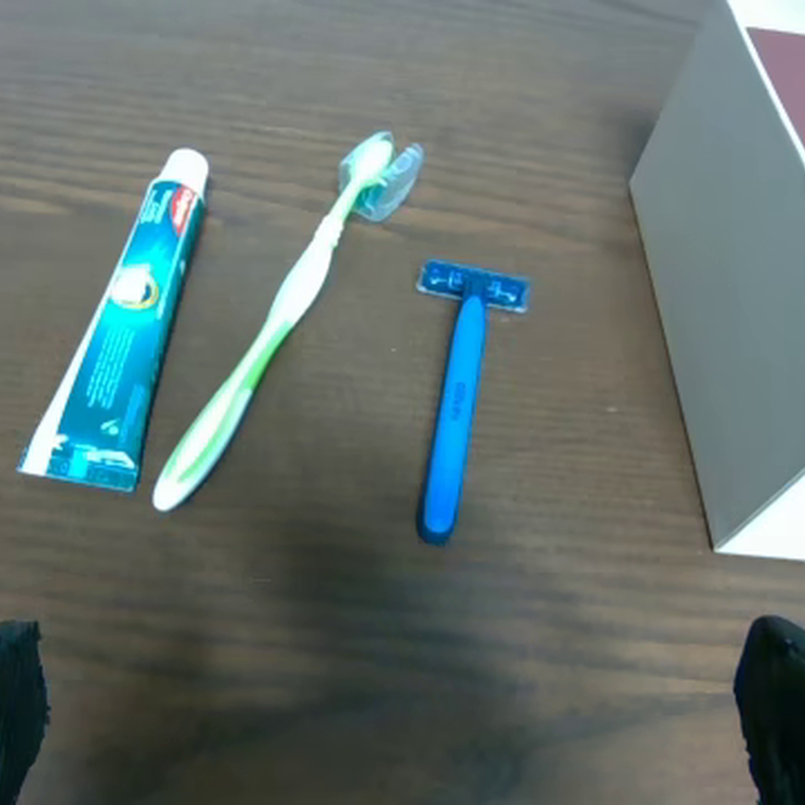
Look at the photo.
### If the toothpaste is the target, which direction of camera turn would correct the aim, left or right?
left

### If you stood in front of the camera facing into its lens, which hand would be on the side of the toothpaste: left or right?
right

